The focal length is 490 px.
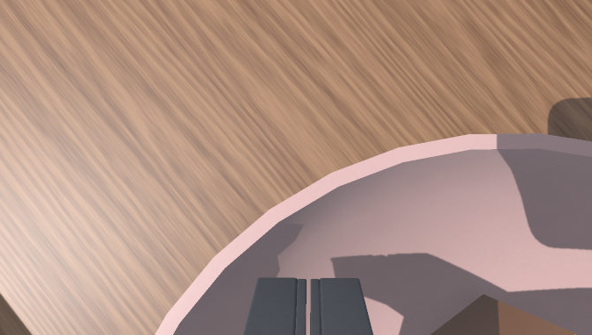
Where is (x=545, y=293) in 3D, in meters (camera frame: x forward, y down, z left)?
(0.129, 0.033, -0.066)

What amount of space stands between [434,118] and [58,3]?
11.7cm

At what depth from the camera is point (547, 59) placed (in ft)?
0.475

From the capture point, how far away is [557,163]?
0.099m

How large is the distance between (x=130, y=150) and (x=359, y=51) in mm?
73

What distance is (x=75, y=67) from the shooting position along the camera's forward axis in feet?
0.485

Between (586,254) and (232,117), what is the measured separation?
100 millimetres

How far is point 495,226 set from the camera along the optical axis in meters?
0.121

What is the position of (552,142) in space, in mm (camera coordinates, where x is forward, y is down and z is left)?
(95, -5, -50)

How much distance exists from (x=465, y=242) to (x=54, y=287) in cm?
11.4

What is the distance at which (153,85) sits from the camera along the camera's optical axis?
147mm

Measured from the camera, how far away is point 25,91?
0.484ft

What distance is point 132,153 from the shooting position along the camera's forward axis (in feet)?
0.475

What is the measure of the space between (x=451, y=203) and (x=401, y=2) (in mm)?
66

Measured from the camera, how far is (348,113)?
0.474ft

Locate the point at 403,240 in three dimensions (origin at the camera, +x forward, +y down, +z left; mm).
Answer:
(123, 18, -27)

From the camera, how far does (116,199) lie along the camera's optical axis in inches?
5.65
